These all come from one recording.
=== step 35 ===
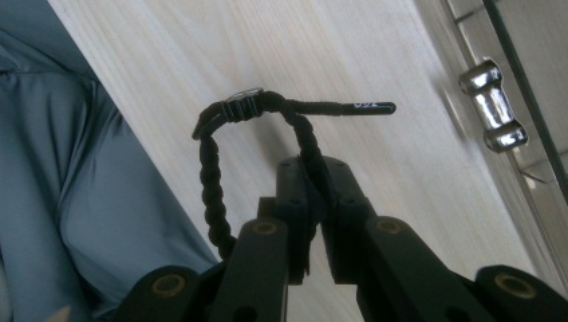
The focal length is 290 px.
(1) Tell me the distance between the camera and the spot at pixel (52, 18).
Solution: Roughly 20.6 centimetres.
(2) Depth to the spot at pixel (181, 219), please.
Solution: I'd estimate 20.3 centimetres.
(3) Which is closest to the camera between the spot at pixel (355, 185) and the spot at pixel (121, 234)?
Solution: The spot at pixel (355, 185) is in front.
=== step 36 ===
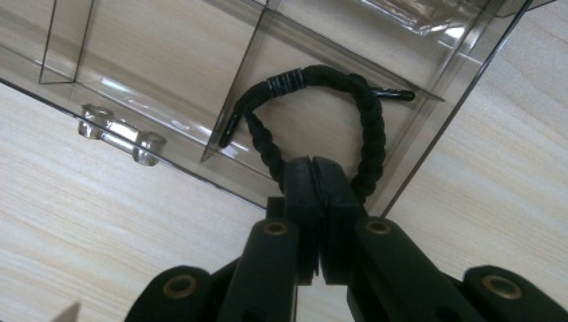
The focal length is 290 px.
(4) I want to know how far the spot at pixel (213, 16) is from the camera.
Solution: Its depth is about 12.2 centimetres.
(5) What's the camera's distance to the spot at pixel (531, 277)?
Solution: I'd estimate 14.4 centimetres.
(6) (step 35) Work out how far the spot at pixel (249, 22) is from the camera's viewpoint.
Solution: 12.9 centimetres.
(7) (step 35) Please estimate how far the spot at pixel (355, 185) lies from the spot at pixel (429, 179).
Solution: Around 7.1 centimetres.
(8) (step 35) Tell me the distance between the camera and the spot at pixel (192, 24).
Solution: It's about 13.2 centimetres away.
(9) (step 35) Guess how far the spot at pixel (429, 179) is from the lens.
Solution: Around 13.6 centimetres.
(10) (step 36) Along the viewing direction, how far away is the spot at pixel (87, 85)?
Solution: I'd say 13.3 centimetres.
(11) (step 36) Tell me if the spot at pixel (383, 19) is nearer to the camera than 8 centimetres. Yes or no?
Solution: No.
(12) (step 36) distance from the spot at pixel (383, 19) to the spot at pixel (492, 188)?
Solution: approx 9.1 centimetres
